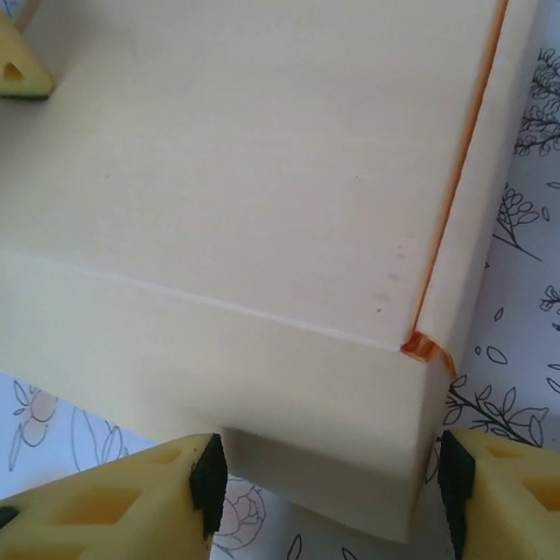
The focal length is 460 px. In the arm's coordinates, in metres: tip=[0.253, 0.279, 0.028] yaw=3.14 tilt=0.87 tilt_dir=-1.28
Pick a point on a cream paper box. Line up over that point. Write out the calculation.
Cream paper box: pixel (229, 236)
Where the gripper would land: (333, 453)
Offset right in the image ≈ -0.012 m
Offset up in the image ≈ 0.040 m
Image right, in the arm's axes = (cos(yaw), sin(yaw)) = (cos(3.14), sin(3.14)) = (-1.000, 0.002)
Image up, in the arm's axes = (-sin(yaw), cos(yaw)) = (-0.002, -1.000)
Move = offset right * image right + offset up * image up = -0.012 * (-1.000, 0.002) + 0.040 * (-0.002, -1.000) = (0.012, -0.040) m
Goal = tip + move = (0.253, 0.279) + (0.012, -0.040) = (0.265, 0.239) m
Length of the move = sqrt(0.012^2 + (-0.040)^2) = 0.042 m
Lined up before moving (within 0.02 m)? 0.042 >= 0.02, so no
